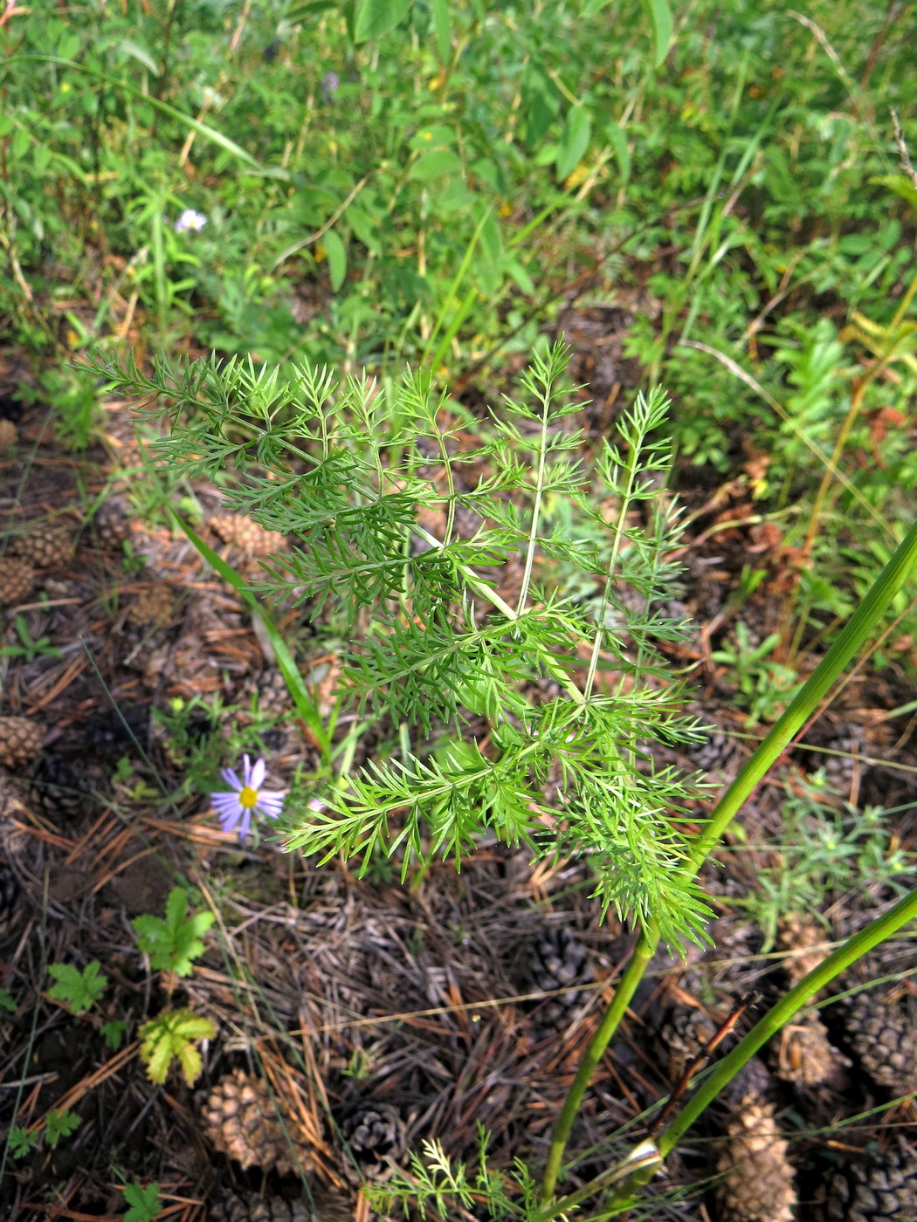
Question: If you measured straight from the pine cone located at <252, 1126> to the purple daisy flower located at <246, 798> with a ruler, what would you get?
Answer: approximately 12.9 centimeters

Question: If you measured straight from the feathery green plant located at <467, 614> to the green grass blade located at <274, 639> with a ruler, what would you get?
Answer: approximately 13.3 centimeters

Question: If you measured straight from the serrated green leaf located at <174, 1042> to the green seedling located at <173, 935> with a ruler, what would you get?
Answer: approximately 4.1 centimeters

Question: If you measured straight from the spot at pixel <619, 817> to the spot at pixel <561, 880> with a ruler, what would you get?
Answer: approximately 22.1 centimeters

Question: If you measured straight from the spot at pixel <781, 909> to the spot at pixel <805, 339> with a ruler, what would you get?
Answer: approximately 33.7 centimeters

Question: How much farther from the viewer is the serrated green leaf located at <174, 1042> than the feathery green plant located at <467, 614>?
Answer: approximately 11.2 centimeters

Question: Depth of the purple daisy flower located at <246, 798> from the viewer?
Answer: approximately 44.5 centimeters

Question: Distance of the green seedling located at <173, 935> from camera < 20 centimeters? Write 1 for yes and 0 for no.
Answer: 0

